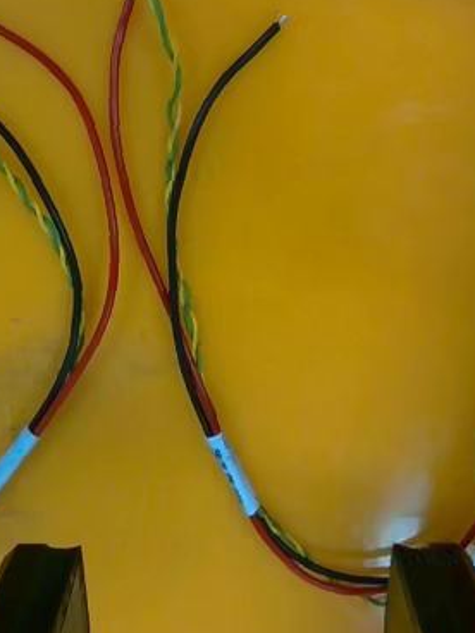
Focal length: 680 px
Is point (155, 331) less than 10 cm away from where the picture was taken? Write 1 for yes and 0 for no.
0

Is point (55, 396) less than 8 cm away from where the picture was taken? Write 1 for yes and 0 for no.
0

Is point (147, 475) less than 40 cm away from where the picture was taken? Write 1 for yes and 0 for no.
1

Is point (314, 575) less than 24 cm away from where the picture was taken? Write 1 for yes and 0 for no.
1

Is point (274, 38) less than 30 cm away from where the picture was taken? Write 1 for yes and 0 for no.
1

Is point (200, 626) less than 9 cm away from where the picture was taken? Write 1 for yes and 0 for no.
0

